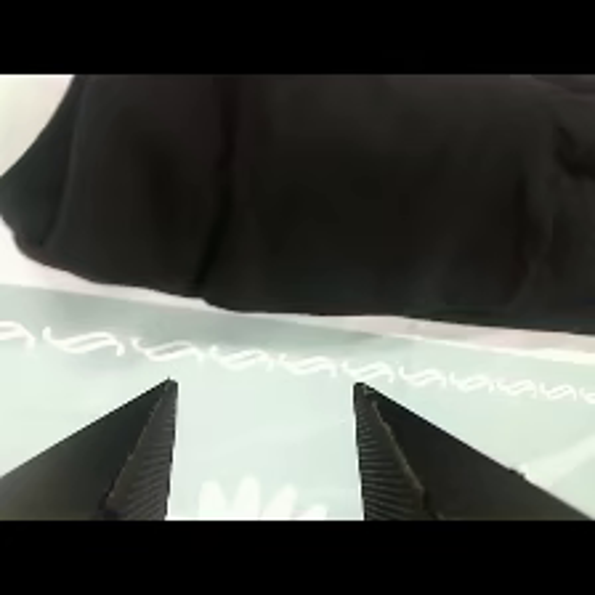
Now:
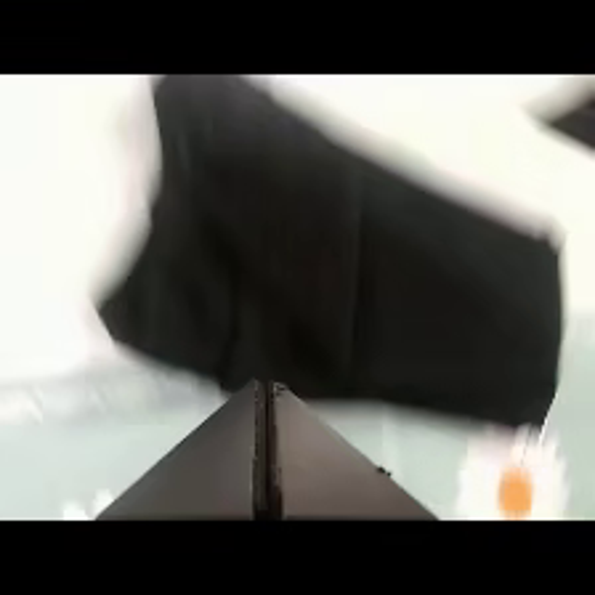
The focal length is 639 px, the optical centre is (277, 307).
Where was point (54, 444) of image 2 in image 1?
[203, 390]
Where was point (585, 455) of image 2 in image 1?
out of view
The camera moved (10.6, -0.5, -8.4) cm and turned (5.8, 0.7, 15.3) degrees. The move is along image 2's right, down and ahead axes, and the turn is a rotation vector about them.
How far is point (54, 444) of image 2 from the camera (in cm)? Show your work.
In image 1: (203, 390)
Lens distortion: small
With the camera's turn undone = (203, 390) rotated by (-5.8, -0.7, -15.3) degrees = (227, 474)
Shift in x = 227 − 54 = 173 px
Pixels from centre = 227 − 277 = -50 px
Depth = (focal length × move right − pixels from centre × move ahead) ÷ shift = (639 × 10.6 − (-50) × (-8.4)) ÷ 173 = (6773.4 − 420) ÷ 173 = 6353.4 ÷ 173 = 36.7 cm
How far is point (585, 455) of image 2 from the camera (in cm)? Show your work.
In image 1: out of view, so can't triangulate
Estimated depth ≈ 55.1 cm
